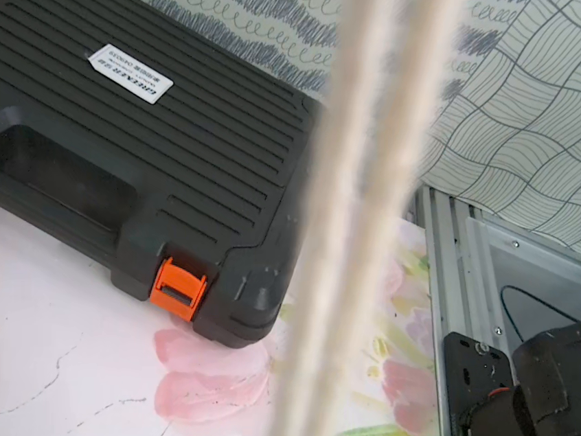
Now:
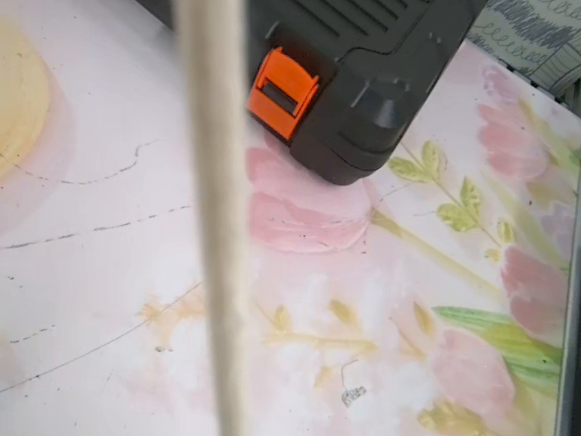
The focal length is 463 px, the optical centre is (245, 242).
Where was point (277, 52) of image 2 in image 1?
[168, 263]
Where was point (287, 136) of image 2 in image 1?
[188, 319]
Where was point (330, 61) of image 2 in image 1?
[213, 265]
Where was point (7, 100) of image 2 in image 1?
out of view
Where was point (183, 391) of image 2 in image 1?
out of view
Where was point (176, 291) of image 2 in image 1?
out of view
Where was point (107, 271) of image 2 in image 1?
out of view
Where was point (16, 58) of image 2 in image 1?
out of view
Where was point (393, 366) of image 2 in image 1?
out of view
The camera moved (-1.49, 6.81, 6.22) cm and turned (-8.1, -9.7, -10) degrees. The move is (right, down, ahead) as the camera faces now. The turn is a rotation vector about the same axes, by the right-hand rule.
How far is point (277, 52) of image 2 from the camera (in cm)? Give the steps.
Same point in image 1: (168, 263)
Lens distortion: small, but non-square pixels can throw off triangulation
Estimated depth ≈ 27.2 cm
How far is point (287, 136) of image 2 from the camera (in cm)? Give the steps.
Same point in image 1: (188, 319)
Lens distortion: small, but non-square pixels can throw off triangulation
Estimated depth ≈ 30.8 cm
